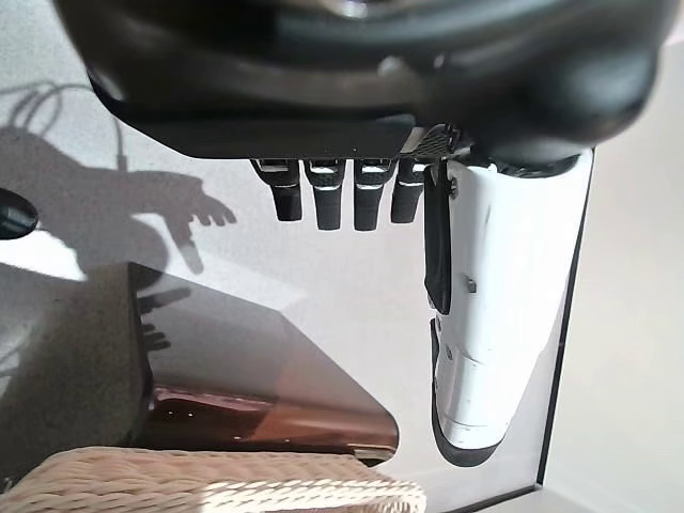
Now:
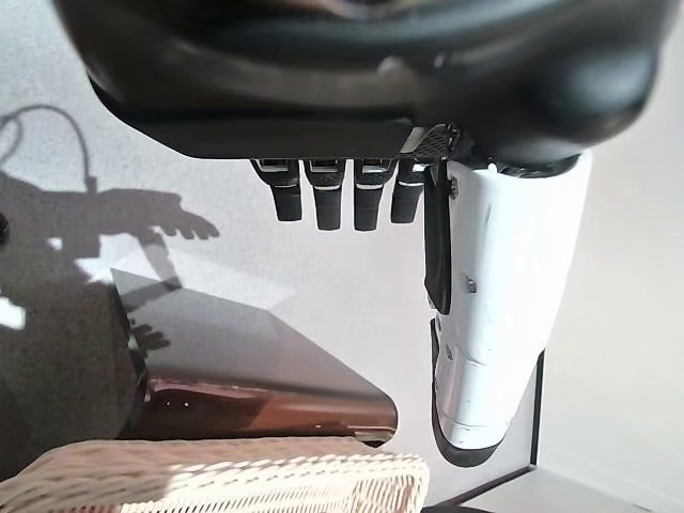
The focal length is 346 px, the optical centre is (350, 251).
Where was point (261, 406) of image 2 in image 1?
[263, 419]
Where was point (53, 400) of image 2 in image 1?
[70, 385]
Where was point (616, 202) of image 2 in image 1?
[647, 222]
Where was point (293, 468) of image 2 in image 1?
[288, 492]
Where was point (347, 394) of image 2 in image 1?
[350, 411]
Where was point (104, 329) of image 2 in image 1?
[121, 320]
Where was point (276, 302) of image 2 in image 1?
[288, 304]
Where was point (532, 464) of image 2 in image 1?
[538, 483]
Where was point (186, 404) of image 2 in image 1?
[190, 414]
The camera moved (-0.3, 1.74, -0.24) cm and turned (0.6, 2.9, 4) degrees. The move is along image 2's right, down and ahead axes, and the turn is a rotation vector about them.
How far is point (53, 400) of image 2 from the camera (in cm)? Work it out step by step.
Same point in image 1: (70, 385)
Lens distortion: small
Corrected for the turn = (70, 385) rotated by (-0.6, -2.9, -4) degrees = (49, 416)
Shift in y = 416 − 400 = 16 px
Pixels from centre = 416 − 251 = 165 px
Depth = (focal length × move down − pixels from centre × move ahead) ÷ shift = (346 × 1.74 − 165 × (-0.24)) ÷ 16 = (602.04 − (-39.6)) ÷ 16 = 641.64 ÷ 16 = 40.1 cm
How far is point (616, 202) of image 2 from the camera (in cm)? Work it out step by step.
Same point in image 1: (647, 222)
Lens distortion: small
Corrected for the turn = (647, 222) rotated by (-0.6, -2.9, -4) degrees = (615, 208)
Shift in y = 208 − 202 = 6 px, too small to triangulate
Depth ≈ 105.4 cm
